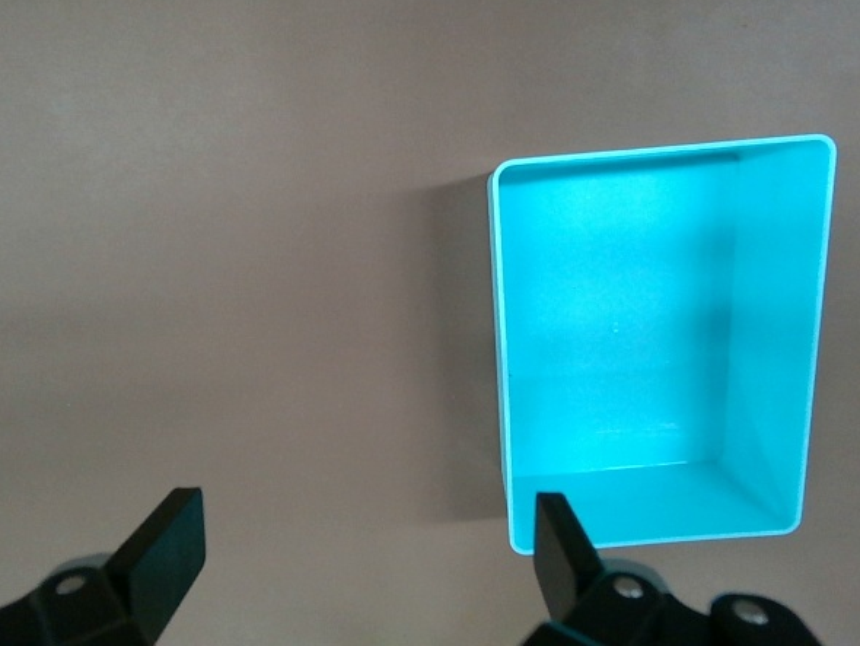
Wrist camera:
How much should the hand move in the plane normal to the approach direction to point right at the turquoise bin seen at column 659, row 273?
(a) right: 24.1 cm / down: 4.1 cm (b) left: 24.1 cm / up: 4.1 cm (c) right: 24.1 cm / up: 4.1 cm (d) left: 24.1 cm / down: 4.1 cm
c
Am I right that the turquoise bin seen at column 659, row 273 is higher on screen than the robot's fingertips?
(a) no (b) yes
b
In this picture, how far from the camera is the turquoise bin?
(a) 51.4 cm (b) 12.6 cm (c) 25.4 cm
a
